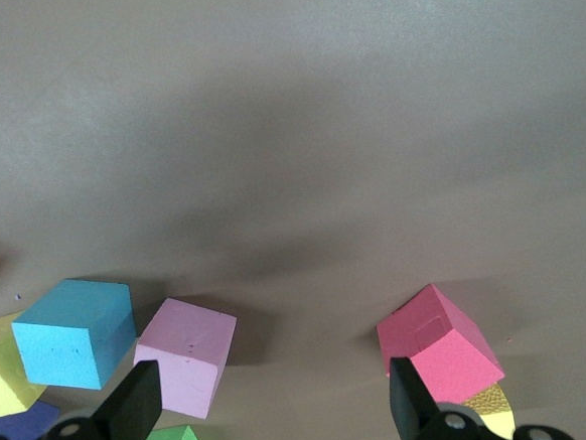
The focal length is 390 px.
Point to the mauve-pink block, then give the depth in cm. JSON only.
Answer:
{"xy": [186, 356], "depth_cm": 28.6}

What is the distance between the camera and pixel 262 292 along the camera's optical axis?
32.8 centimetres

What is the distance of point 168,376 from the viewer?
0.963ft

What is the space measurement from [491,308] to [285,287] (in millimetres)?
171

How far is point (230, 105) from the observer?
0.270 m

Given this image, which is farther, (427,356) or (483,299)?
(483,299)

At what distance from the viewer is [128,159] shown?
29.3cm

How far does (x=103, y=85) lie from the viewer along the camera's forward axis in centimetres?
27.3

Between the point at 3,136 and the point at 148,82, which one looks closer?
the point at 148,82

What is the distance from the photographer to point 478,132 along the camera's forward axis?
0.262 m

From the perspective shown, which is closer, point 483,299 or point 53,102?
point 53,102

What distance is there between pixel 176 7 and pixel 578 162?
290mm

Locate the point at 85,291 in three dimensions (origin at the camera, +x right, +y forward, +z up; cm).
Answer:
(-17.2, 32.5, -5.9)

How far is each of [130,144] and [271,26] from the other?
132 millimetres

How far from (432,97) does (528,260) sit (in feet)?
0.489

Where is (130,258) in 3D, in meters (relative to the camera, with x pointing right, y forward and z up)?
(-0.135, 0.326, -0.032)

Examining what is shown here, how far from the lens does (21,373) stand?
31.9cm

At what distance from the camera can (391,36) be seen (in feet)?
0.803
